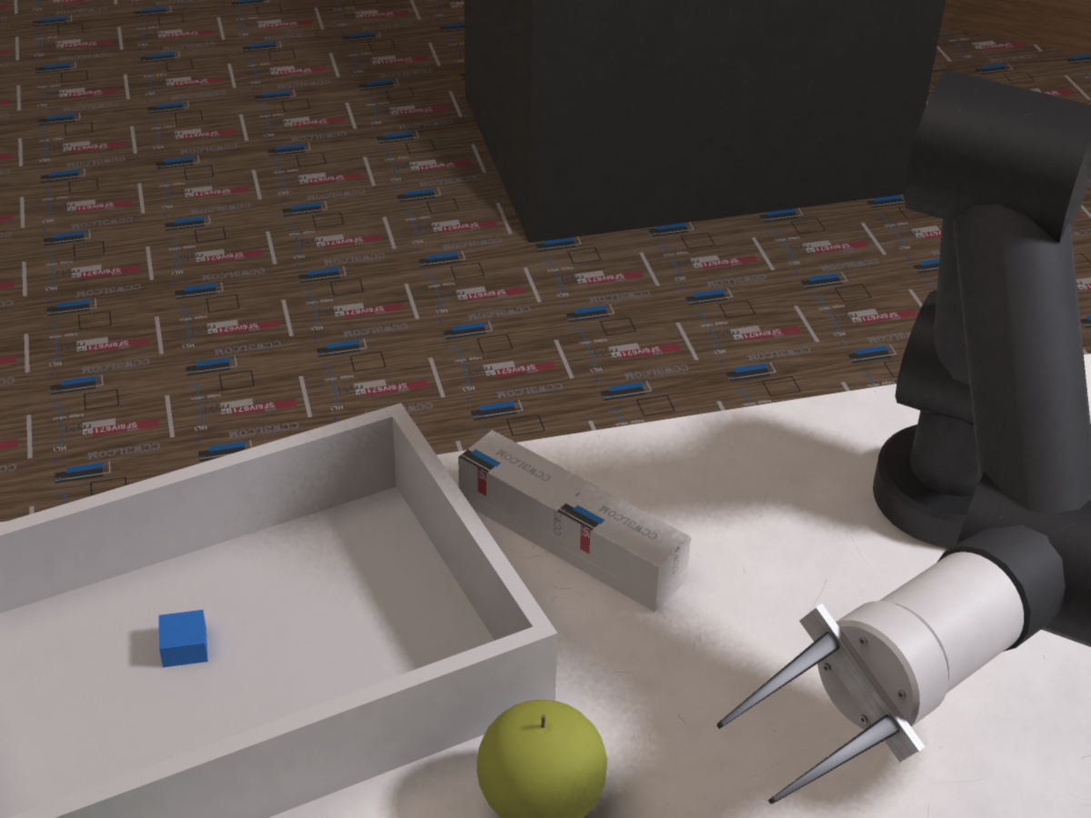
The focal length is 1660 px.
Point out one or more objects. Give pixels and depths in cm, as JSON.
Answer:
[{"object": "block", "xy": [183, 638], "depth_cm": 114.7}]

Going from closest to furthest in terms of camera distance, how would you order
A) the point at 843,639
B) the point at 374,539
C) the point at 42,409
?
the point at 843,639, the point at 374,539, the point at 42,409

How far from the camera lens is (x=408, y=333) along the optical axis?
9.734 ft

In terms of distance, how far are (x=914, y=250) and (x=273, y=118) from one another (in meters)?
1.36

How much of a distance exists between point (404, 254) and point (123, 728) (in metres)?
2.11

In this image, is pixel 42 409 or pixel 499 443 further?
pixel 42 409

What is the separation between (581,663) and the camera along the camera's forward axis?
1166 millimetres

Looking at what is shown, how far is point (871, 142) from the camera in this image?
10.629ft

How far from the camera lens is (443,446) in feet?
8.97

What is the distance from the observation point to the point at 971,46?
151.00 inches

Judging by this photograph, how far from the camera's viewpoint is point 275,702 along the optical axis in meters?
1.13

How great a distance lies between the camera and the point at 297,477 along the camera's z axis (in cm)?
124.3

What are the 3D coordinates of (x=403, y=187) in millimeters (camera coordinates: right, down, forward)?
(-285, -444, 3332)

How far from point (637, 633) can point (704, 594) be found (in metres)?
0.06

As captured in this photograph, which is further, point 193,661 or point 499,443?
point 499,443

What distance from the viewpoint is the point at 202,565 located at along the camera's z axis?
122.7 cm

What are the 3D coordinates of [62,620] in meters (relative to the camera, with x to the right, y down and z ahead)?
(-0.344, 0.150, 1.183)

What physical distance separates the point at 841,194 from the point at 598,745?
241.8 cm
